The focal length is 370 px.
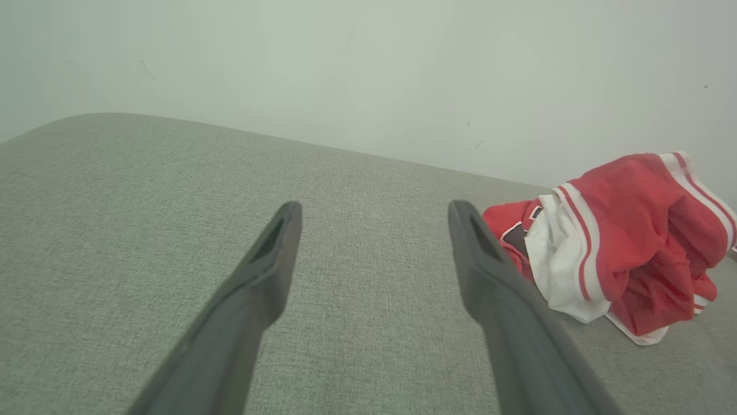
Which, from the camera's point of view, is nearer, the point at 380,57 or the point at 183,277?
the point at 183,277

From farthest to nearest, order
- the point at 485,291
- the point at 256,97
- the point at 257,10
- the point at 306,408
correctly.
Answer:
the point at 256,97 > the point at 257,10 > the point at 306,408 > the point at 485,291

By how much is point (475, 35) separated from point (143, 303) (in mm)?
599

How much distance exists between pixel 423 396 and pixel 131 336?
17.2 cm

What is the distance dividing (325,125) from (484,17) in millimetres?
320

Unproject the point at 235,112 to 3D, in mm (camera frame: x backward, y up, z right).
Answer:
(-637, 169, -234)

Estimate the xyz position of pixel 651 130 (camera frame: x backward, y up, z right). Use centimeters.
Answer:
(-67.9, 14.9, 54.7)

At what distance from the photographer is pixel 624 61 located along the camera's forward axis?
24.37 inches

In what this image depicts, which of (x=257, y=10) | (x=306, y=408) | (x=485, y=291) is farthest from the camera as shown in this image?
(x=257, y=10)

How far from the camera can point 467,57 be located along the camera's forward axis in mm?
609

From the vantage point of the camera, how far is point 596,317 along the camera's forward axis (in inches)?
10.90

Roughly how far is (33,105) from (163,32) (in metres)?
0.284

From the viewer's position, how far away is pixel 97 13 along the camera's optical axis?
554 millimetres

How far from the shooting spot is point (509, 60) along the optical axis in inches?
24.16

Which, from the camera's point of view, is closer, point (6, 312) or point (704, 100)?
point (6, 312)

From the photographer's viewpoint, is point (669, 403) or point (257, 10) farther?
point (257, 10)

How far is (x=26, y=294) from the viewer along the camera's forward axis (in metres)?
0.211

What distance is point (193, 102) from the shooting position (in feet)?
2.053

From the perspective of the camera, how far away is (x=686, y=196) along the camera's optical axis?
24.9cm

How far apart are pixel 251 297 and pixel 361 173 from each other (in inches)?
14.13

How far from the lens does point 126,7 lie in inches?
21.76

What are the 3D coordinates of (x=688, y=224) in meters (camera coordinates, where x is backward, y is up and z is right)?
(-0.248, -0.012, 0.226)

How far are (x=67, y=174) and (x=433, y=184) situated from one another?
0.376 meters
